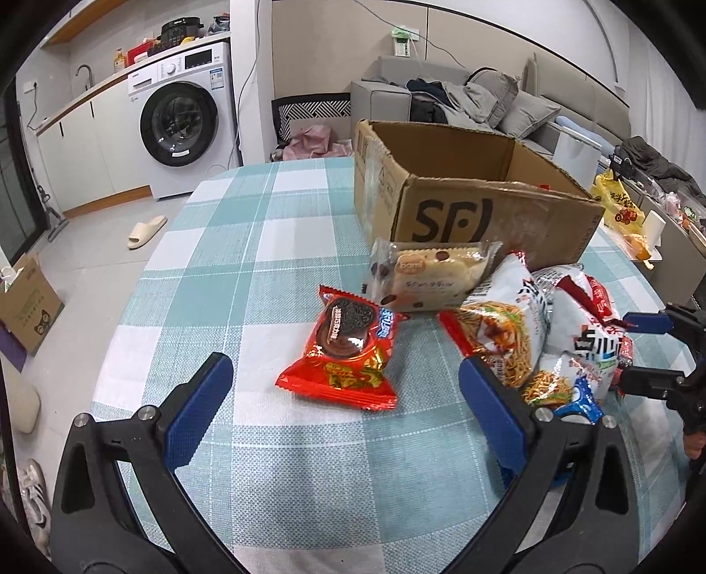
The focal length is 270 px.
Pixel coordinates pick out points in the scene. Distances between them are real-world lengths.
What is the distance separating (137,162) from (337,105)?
1405mm

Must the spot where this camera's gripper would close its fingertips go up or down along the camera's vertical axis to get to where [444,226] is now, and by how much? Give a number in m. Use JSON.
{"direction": "up", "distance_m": 0.066}

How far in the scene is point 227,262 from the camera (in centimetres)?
25.0

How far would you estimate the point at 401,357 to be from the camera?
17.7cm

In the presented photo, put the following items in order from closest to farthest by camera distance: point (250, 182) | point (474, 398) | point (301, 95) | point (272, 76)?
point (474, 398), point (250, 182), point (272, 76), point (301, 95)

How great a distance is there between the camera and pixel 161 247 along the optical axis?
27.1 cm

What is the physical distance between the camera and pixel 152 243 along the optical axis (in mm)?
1067

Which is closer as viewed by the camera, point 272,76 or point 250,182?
point 250,182

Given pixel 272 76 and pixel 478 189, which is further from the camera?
pixel 272 76

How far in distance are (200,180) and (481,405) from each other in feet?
5.482

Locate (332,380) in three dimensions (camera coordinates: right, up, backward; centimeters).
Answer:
(-0.7, -6.0, -14.9)

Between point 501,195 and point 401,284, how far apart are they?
0.086 meters

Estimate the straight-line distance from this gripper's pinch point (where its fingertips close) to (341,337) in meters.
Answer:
0.026

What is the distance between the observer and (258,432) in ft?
0.450

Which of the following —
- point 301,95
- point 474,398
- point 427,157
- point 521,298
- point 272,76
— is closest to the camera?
point 474,398

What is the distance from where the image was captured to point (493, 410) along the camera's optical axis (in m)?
0.074

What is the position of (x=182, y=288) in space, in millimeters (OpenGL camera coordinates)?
(-153, -10, -224)

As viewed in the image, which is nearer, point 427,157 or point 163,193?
point 427,157

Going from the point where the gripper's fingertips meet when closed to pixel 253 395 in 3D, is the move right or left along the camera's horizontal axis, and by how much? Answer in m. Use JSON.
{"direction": "left", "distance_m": 0.058}

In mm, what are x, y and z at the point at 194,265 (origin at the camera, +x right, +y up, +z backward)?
(-153, 12, -248)

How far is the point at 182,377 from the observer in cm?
15.9

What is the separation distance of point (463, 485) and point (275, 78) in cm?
211.8

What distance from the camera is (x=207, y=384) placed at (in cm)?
8.2

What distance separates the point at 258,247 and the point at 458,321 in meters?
0.209

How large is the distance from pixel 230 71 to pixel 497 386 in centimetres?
156.5

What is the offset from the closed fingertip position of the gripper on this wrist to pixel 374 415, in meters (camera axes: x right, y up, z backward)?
(0.019, -0.048, -0.017)

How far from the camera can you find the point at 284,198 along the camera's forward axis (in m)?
0.345
